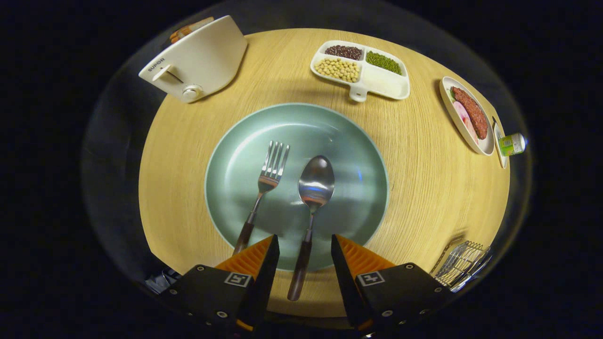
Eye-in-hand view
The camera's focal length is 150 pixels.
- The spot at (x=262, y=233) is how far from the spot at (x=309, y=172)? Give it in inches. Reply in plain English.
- The direct distance between the spot at (x=309, y=172) and the spot at (x=262, y=233) works out to 3.9 in.
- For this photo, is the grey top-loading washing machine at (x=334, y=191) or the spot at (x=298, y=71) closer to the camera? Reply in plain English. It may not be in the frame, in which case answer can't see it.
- can't see it
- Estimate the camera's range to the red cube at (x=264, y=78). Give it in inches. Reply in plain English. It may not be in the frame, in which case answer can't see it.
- can't see it
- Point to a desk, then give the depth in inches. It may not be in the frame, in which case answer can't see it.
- (x=424, y=188), 6.4 in
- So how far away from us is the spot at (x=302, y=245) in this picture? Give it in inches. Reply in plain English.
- Looking through the camera, the spot at (x=302, y=245) is about 5.7 in away.
